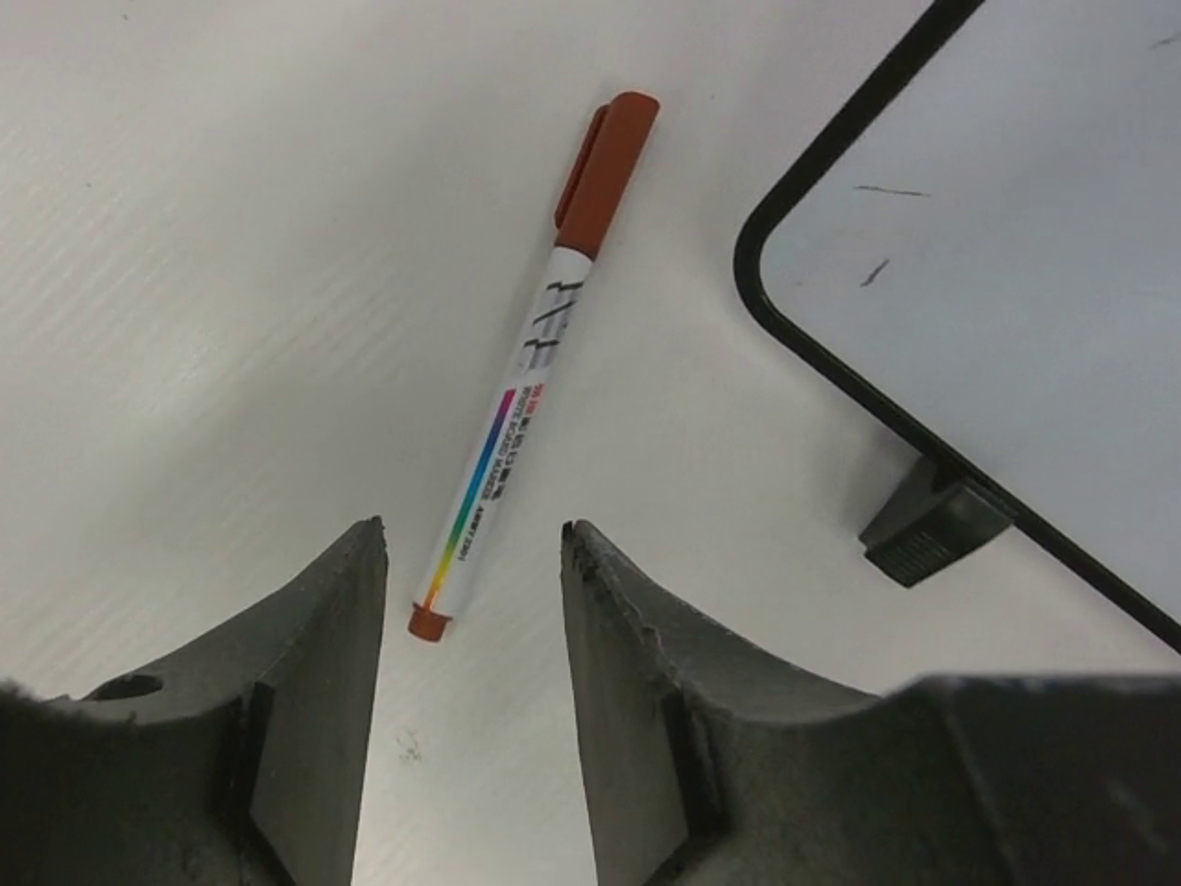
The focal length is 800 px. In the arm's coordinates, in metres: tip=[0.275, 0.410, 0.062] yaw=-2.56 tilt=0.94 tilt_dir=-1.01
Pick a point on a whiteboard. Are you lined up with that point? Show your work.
Whiteboard: at (1013, 259)
Spot straight below the gripper: (468, 525)
Error right in the picture ≈ 0.097 m
Error up in the picture ≈ 0.050 m
Picture right, in the arm's axes = (cos(yaw), sin(yaw)) = (cos(-2.56), sin(-2.56)) = (-0.836, -0.549)
Picture up, in the arm's axes = (-sin(yaw), cos(yaw)) = (0.549, -0.836)
Move = error right × picture right + error up × picture up = 0.097 × (-0.836, -0.549) + 0.050 × (0.549, -0.836) = (-0.054, -0.095) m
Goal = tip + move = (0.275, 0.410) + (-0.054, -0.095) = (0.221, 0.315) m
Distance to move = √((-0.054)² + (-0.095)²) = 0.109 m
Lined up (within 0.02 m)? 0.109 ≥ 0.02, so no
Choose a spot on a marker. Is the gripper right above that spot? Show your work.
Marker: at (622, 120)
Spot straight below the gripper: (468, 525)
Error right in the picture ≈ 0.037 m
Error up in the picture ≈ 0.096 m
Picture right, in the arm's axes = (cos(yaw), sin(yaw)) = (cos(-2.56), sin(-2.56)) = (-0.836, -0.549)
Picture up, in the arm's axes = (-sin(yaw), cos(yaw)) = (0.549, -0.836)
Move = error right × picture right + error up × picture up = 0.037 × (-0.836, -0.549) + 0.096 × (0.549, -0.836) = (0.022, -0.101) m
Goal = tip + move = (0.275, 0.410) + (0.022, -0.101) = (0.297, 0.309) m
Distance to move = √(0.022² + (-0.101)²) = 0.103 m
Lined up (within 0.02 m)? 0.103 ≥ 0.02, so no
